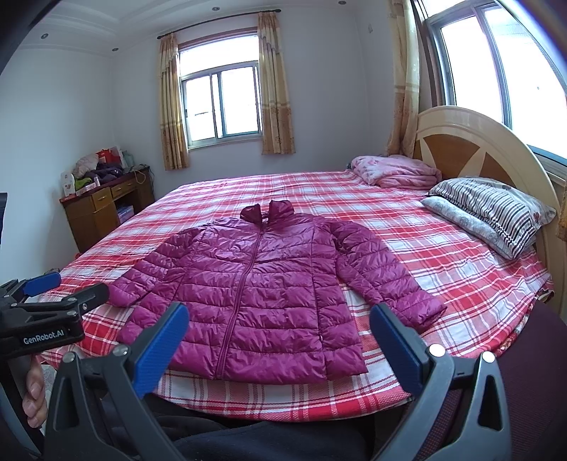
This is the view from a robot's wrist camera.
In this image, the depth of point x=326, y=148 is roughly 2.21 m.
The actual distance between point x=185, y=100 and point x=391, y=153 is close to 2.35 m.
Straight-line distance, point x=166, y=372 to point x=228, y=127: 2.54 m.
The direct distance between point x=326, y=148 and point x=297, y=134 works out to 0.35 m.
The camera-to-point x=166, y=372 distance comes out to 0.28 m.
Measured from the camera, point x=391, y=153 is 1.45 m away.
